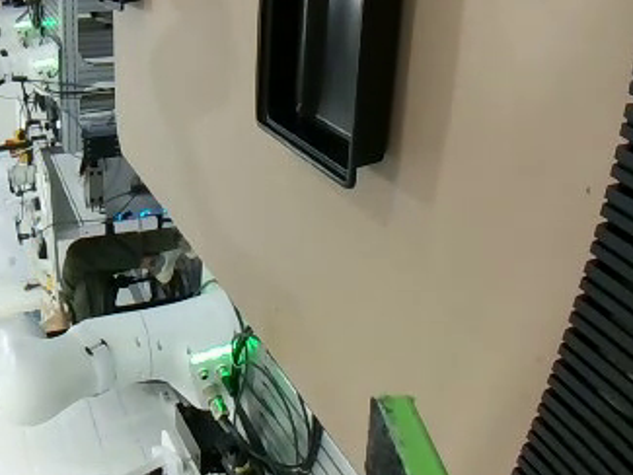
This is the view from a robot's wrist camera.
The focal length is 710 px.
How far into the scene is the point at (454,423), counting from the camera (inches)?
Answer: ~15.5 inches
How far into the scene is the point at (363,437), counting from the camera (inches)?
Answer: ~19.4 inches
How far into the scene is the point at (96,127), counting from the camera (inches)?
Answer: ~102.1 inches
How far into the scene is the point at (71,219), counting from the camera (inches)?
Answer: ~111.5 inches
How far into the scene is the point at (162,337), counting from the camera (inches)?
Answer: ~40.4 inches
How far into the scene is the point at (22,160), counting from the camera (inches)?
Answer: ~106.4 inches
